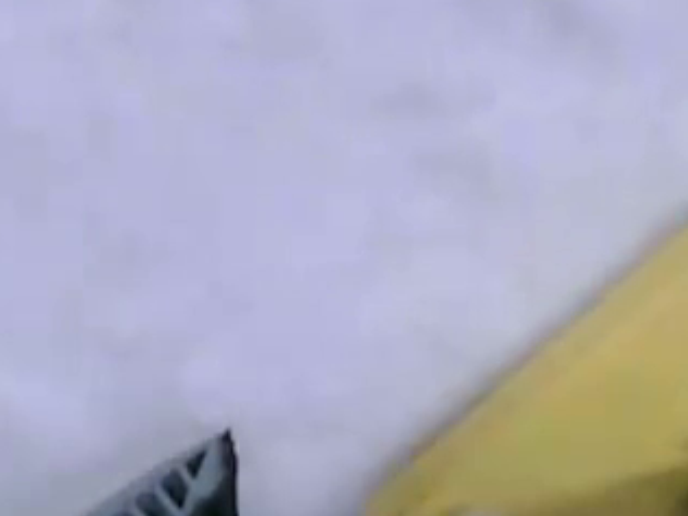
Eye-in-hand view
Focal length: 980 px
(1) does the camera sit more than 20 cm from pixel (355, 112)
Answer in JSON.
Solution: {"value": false}
(2) Guess how far the yellow triangle at (641, 406) is from the lens. [centimeters] Answer in JSON.
Solution: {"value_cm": 12.0}
(3) Looking at this photo, what's the depth of pixel (584, 499)? [centimeters] Answer in JSON.
Solution: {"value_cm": 12.4}
(4) Quick sanity check: pixel (142, 64) more than 30 cm out from the camera? Answer in JSON.
Solution: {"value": false}
(5) What's the camera depth reading for pixel (327, 105)? [centimeters] Answer in JSON.
Solution: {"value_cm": 11.1}
(6) Depth of pixel (295, 351) from the viewer? [centimeters] Answer in JSON.
Solution: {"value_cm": 12.2}
(7) What's the distance from my viewpoint to pixel (673, 321)? [centimeters] Answer in JSON.
Solution: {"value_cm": 11.8}
(8) what depth is pixel (225, 273) at
[centimeters] Answer in JSON.
Solution: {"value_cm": 11.8}
